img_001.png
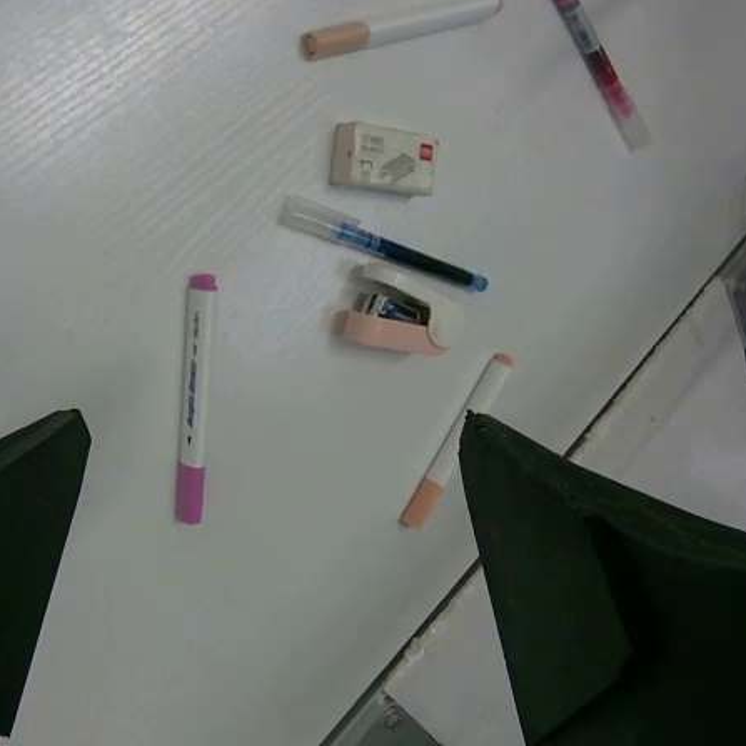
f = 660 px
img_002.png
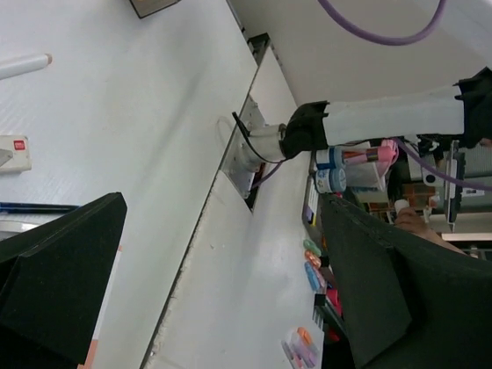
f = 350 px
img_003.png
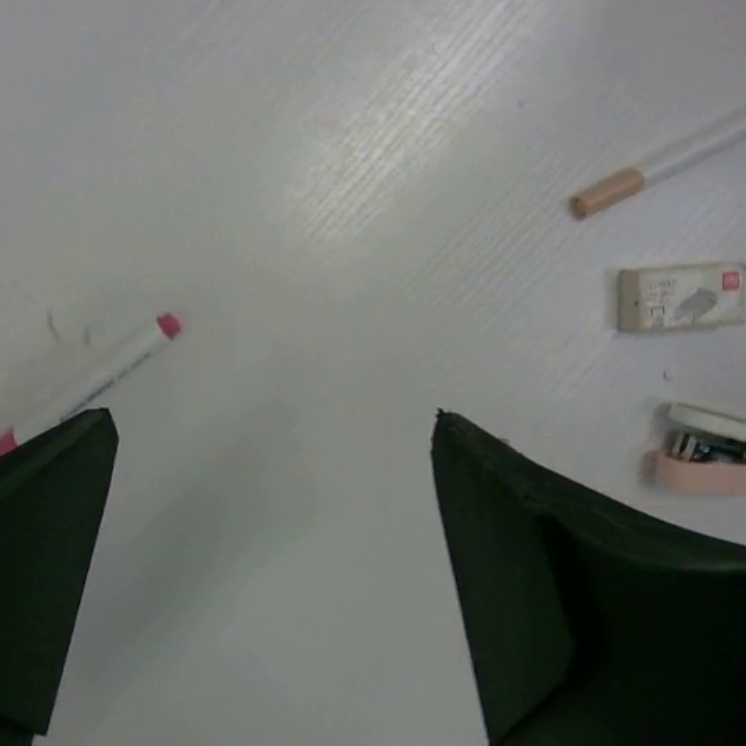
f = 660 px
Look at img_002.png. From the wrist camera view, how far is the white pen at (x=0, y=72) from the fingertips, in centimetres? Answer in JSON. {"value_cm": 26.1}
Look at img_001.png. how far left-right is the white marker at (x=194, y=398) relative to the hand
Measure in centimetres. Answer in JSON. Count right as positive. {"right_cm": -4.1}
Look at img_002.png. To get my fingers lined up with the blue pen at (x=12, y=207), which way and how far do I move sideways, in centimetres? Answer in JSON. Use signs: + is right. {"right_cm": -17.9}
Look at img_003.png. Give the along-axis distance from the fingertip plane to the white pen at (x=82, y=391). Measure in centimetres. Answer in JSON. {"value_cm": 9.9}
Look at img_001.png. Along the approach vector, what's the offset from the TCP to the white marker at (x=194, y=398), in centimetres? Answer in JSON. {"value_cm": 10.0}
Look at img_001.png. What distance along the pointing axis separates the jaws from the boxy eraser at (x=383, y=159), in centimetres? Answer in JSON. {"value_cm": 19.9}
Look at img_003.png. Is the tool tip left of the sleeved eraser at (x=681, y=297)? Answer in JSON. {"value": true}
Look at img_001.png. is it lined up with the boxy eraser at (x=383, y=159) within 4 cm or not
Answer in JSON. {"value": false}
